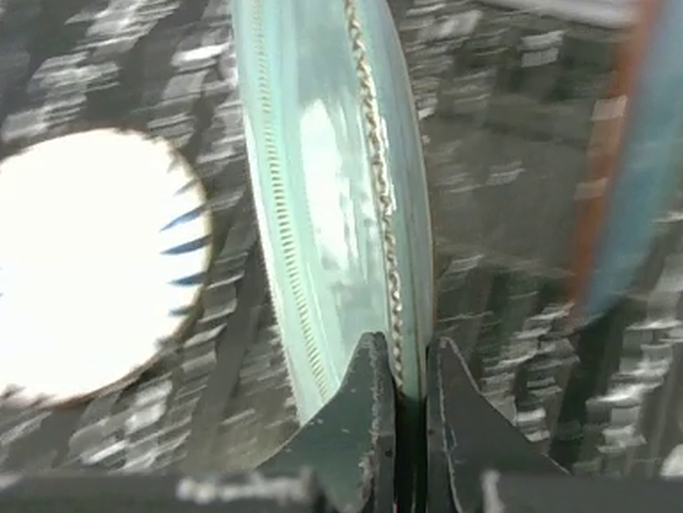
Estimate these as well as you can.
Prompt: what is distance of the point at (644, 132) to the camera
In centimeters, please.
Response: 25.2 cm

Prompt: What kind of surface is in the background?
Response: A dark grey and white patterned surface

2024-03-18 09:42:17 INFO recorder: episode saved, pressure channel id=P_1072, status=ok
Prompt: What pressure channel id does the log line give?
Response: The pressure channel id is P_1072.

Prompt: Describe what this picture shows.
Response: A gripper holds a pale green-blue dish by its edge above a dark patterned surface, with a round white dish to the left and a blurred blue and brown object to the right.

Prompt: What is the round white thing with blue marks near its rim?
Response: It is a white dish, like a plate or bowl.

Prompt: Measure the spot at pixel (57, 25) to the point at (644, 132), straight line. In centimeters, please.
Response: 52.8 cm

